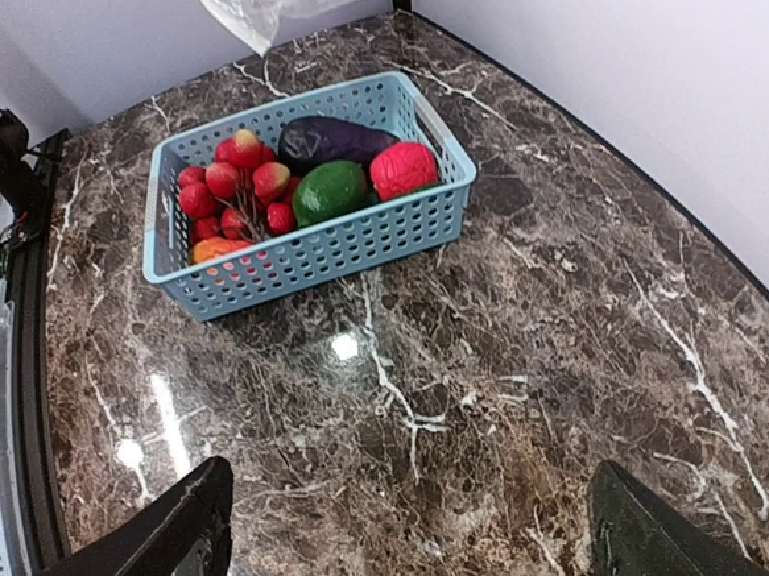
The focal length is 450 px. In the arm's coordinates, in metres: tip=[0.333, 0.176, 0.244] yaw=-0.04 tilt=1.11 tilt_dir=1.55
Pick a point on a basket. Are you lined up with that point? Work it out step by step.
Basket: at (318, 251)
Spot straight below the gripper: (425, 537)
Error right in the image ≈ -0.085 m
Error up in the image ≈ 0.220 m
Image right, in the arm's axes = (cos(yaw), sin(yaw)) = (cos(-0.04), sin(-0.04)) = (0.999, -0.040)
Image up, in the arm's axes = (-sin(yaw), cos(yaw)) = (0.040, 0.999)
Move = error right × image right + error up × image up = -0.085 × (0.999, -0.040) + 0.220 × (0.040, 0.999) = (-0.076, 0.223) m
Goal = tip + move = (0.333, 0.176) + (-0.076, 0.223) = (0.257, 0.399) m
Length of the move = √((-0.076)² + 0.223²) = 0.236 m
Lined up (within 0.02 m)? 0.236 ≥ 0.02, so no
